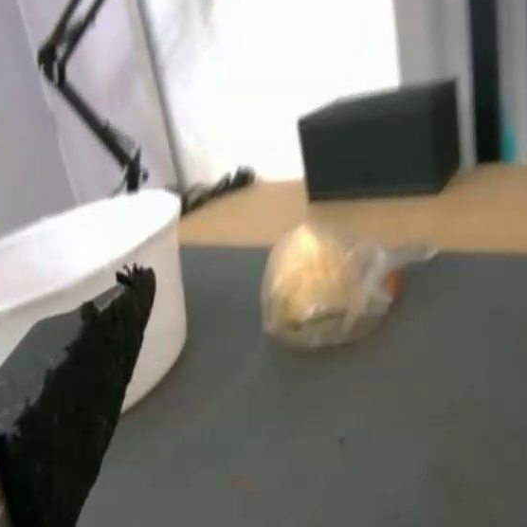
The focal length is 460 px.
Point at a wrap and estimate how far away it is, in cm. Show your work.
Position in the image: (327, 290)
Edges: (262, 276), (393, 301)
Size in pixels = √((393 - 262)² + (301 - 276)²) = 133 px
Real size ≈ 11.2 cm
Distance = focal length × real size / size in pixels = 460 × 11.2 / 133 = 38.7 cm
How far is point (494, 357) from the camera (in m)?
0.30
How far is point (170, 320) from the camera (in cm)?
37.5
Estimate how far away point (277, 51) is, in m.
0.81
